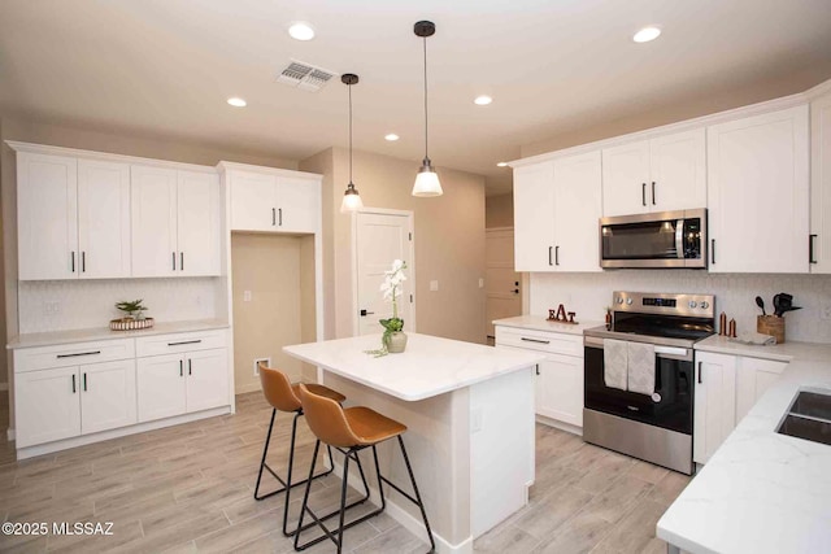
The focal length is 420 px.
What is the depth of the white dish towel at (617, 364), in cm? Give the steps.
Edge pixels: (615, 339), (615, 388)
Actual span: about 36.9 cm
Span in the image = 388 - 339 = 49 px
Depth = focal length * actual span / span in the image = 420 * 36.9 / 49 = 316.3 cm
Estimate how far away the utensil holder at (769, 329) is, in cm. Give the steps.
Edge pixels: (776, 315), (776, 343)
Actual span: about 18.8 cm
Span in the image = 343 - 315 = 28 px
Depth = focal length * actual span / span in the image = 420 * 18.8 / 28 = 282.0 cm
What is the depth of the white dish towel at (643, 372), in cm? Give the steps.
Edge pixels: (641, 342), (641, 393)
Actual span: about 36.3 cm
Span in the image = 393 - 342 = 51 px
Depth = focal length * actual span / span in the image = 420 * 36.3 / 51 = 298.9 cm
